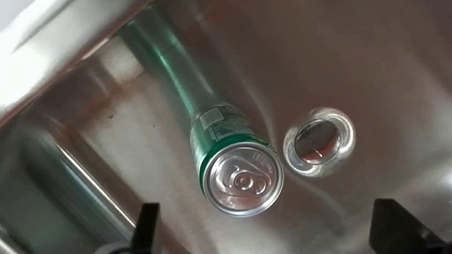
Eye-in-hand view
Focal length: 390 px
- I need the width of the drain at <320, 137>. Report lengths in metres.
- Something like 0.07 metres.
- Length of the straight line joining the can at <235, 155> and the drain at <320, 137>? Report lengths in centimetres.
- Straight line: 14 centimetres.
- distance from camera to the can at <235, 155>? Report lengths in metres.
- Somewhere near 0.25 metres.
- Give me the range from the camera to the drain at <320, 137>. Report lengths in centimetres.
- The camera is 35 centimetres from the drain at <320, 137>.
